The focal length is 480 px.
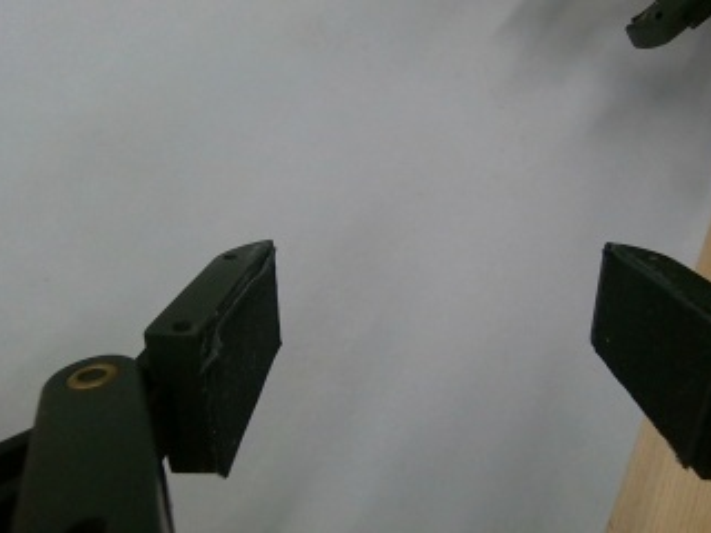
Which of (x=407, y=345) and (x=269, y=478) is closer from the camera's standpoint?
(x=269, y=478)

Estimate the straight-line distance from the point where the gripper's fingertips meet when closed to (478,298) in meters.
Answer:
0.09

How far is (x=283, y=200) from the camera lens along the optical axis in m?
0.20

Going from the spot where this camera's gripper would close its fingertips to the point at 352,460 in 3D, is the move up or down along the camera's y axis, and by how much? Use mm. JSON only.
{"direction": "down", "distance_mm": 61}

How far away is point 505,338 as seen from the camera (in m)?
0.19

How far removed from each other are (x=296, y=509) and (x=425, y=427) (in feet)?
0.17

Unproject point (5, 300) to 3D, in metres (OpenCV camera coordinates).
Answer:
(-0.122, 0.012, 0.176)

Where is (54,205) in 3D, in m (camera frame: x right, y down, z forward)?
(-0.114, -0.023, 0.190)

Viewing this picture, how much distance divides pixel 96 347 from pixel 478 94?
0.20 meters

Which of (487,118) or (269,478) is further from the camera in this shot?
(487,118)

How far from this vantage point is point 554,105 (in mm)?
231

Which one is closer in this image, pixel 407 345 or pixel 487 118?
pixel 407 345

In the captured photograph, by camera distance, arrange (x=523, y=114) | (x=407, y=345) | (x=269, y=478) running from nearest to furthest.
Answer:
(x=269, y=478), (x=407, y=345), (x=523, y=114)

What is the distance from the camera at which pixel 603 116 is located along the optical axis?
0.760ft

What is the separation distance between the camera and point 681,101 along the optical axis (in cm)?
24.0

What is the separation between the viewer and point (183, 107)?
0.21 meters

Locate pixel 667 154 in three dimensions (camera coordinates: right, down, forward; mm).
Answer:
(155, -56, 227)

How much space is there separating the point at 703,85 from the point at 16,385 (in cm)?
34.0

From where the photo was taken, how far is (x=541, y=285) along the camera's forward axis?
196mm

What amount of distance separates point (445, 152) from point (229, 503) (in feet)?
0.53

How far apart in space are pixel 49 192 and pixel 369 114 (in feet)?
0.44

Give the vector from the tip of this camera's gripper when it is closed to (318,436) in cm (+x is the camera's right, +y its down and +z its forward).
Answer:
(-3.1, 5.3, 5.7)

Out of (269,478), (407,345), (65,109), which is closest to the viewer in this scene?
(269,478)

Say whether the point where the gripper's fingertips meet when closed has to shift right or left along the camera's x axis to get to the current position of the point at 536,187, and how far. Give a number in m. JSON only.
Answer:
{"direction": "right", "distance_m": 0.064}

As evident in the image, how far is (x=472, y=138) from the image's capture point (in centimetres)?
21.9

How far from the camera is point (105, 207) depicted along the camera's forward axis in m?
0.19

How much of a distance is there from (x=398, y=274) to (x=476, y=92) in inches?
4.09
